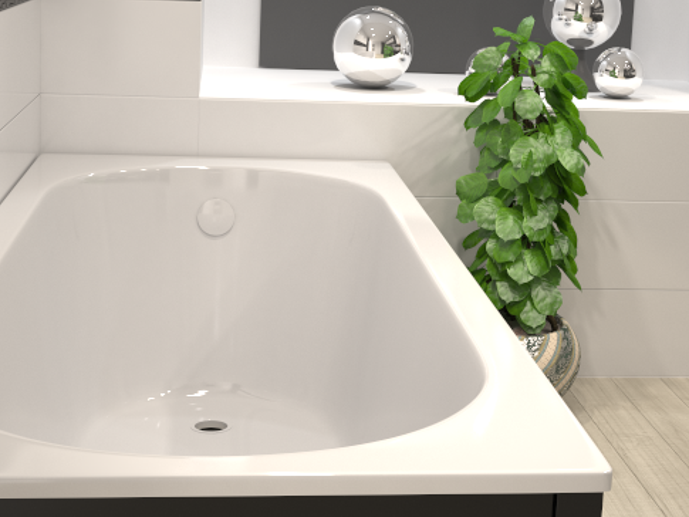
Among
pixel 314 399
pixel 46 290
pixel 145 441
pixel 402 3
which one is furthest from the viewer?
pixel 402 3

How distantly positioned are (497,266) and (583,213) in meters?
0.50

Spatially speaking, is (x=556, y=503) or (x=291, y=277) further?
(x=291, y=277)

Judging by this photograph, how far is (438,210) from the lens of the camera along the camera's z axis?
3.79 meters

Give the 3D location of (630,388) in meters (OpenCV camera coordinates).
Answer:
(0.87, 0.39, 3.90)

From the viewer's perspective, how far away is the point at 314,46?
4.44m

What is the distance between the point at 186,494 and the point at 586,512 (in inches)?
19.9

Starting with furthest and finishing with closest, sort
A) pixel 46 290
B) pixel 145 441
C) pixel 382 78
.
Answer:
pixel 382 78 > pixel 145 441 > pixel 46 290

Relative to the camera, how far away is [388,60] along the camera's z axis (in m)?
3.88

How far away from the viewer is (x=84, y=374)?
11.0ft

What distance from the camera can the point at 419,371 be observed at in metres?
2.50

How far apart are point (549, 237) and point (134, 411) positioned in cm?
123

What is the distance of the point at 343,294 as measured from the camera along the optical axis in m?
3.42

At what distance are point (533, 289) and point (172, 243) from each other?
3.31 ft

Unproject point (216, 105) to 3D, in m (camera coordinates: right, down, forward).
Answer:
(-0.37, -0.44, 3.64)

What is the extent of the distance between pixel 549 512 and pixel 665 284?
2.40m

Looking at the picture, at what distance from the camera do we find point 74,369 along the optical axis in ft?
10.8

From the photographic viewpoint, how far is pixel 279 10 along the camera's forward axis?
14.4 ft

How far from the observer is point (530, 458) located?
5.44ft

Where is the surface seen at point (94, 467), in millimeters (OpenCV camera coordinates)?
(-305, 253, 1581)

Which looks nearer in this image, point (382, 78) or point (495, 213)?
point (495, 213)

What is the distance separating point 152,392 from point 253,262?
0.45 metres
